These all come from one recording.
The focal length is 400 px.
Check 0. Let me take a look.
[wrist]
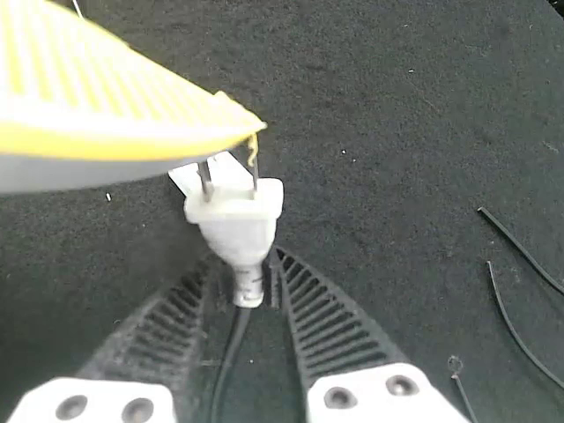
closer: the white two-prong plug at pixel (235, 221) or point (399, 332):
the white two-prong plug at pixel (235, 221)
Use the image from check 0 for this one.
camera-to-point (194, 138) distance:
0.08 m
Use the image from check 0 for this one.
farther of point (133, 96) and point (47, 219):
point (47, 219)
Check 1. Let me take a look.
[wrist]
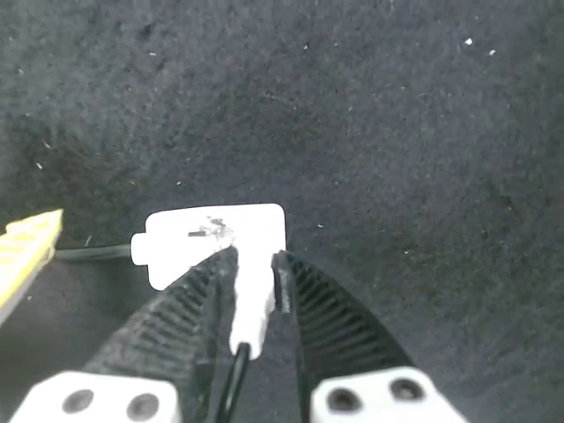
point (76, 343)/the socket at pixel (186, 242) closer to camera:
the socket at pixel (186, 242)
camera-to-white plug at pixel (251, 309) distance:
0.12 m
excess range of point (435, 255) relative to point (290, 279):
0.03 m
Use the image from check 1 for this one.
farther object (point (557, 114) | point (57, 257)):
point (57, 257)
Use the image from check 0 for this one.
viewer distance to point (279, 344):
0.21 m
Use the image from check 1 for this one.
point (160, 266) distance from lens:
0.14 m
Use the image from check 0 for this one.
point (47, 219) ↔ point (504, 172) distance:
0.29 m
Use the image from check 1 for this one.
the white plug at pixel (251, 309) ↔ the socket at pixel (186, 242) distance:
0.04 m
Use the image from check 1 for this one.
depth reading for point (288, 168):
0.13 m
